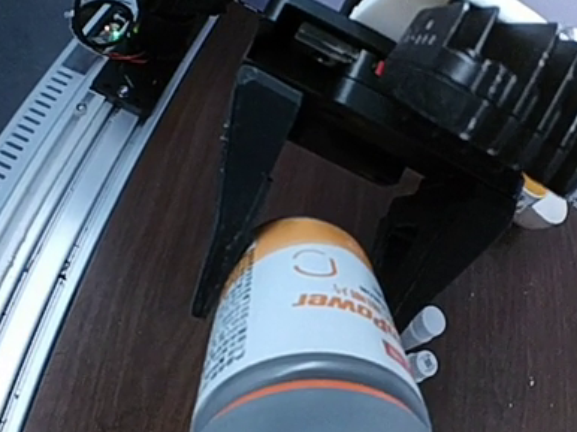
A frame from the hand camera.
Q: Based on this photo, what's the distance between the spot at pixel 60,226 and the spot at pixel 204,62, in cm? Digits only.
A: 26
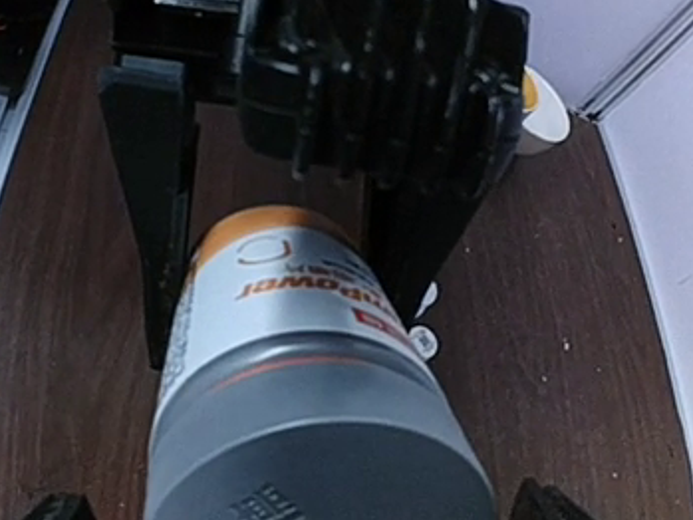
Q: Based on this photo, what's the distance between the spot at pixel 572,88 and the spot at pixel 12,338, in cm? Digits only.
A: 82
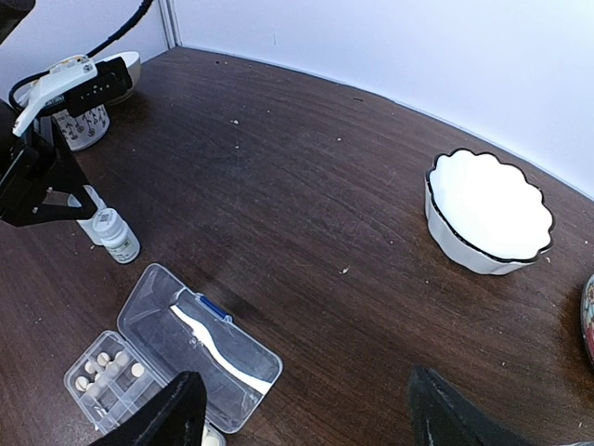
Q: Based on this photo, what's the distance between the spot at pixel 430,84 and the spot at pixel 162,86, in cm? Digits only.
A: 44
